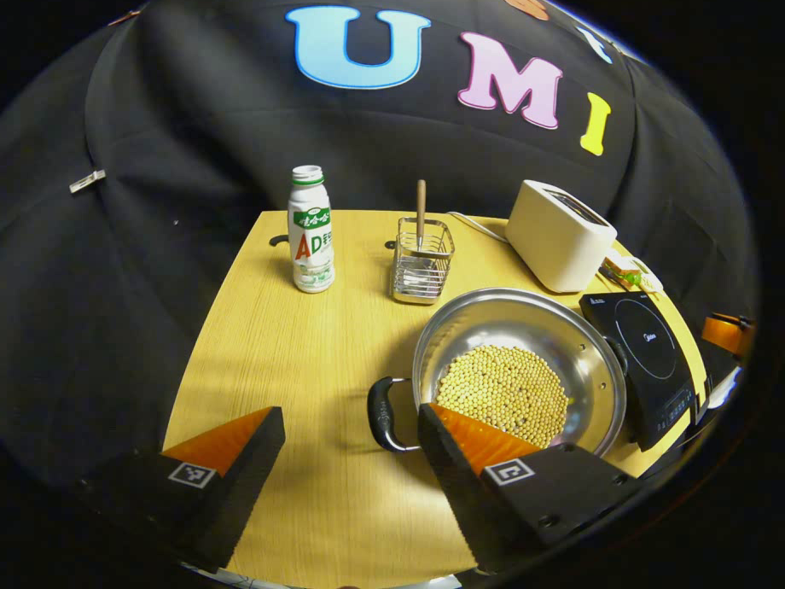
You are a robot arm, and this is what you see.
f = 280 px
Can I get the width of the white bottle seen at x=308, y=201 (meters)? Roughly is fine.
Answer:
about 0.05 meters
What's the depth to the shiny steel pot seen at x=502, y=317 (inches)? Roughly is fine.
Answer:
about 13 inches
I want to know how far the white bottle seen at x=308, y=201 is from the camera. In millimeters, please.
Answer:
about 308 millimeters
